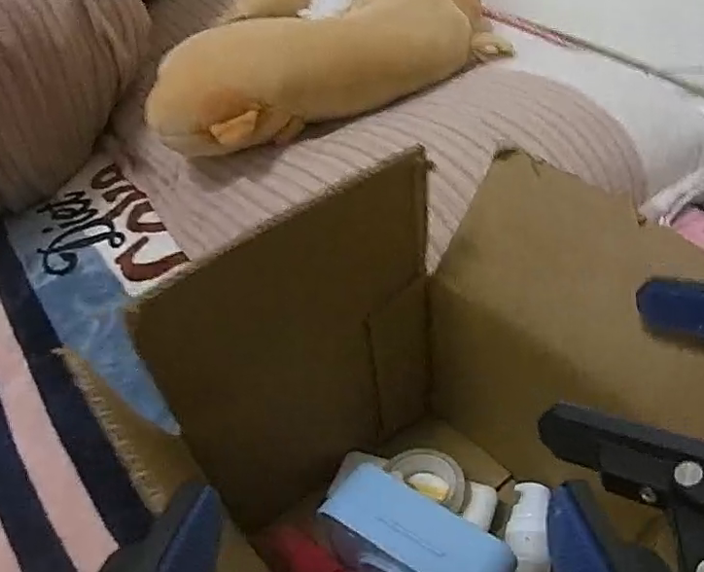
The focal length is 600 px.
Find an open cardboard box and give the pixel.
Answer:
[290, 318]

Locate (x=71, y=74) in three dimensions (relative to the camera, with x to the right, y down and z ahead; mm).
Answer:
(-260, -199, 486)

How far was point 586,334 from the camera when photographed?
0.220 m

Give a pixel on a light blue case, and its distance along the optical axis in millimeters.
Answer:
(416,542), 211 millimeters

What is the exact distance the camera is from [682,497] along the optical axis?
115 millimetres

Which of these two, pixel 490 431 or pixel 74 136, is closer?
pixel 490 431

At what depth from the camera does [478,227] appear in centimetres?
25.5

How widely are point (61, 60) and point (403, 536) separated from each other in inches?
19.18

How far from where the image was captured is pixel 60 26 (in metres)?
0.450

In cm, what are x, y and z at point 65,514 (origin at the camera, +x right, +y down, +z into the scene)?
(-17.4, 13.2, 30.9)

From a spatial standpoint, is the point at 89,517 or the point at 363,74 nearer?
the point at 89,517

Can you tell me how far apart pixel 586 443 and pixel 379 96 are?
36.5 cm

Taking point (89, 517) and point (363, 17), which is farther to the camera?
point (363, 17)

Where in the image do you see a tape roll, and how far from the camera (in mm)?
(434, 466), 289 mm

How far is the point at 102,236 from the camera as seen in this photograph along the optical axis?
51.6cm

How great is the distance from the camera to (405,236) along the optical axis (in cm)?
25.1

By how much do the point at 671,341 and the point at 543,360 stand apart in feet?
0.188

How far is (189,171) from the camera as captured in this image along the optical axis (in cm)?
49.6

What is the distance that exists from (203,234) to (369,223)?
26.1 cm

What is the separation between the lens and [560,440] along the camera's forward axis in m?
0.156
